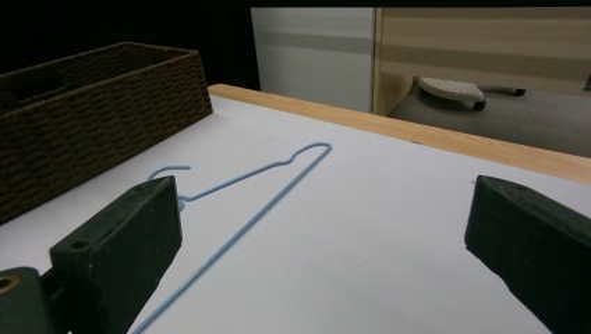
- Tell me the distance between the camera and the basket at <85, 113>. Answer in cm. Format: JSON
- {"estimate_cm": 42.0}
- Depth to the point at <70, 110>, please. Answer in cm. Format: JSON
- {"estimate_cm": 40.5}
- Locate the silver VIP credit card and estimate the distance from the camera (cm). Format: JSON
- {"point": null, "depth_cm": null}
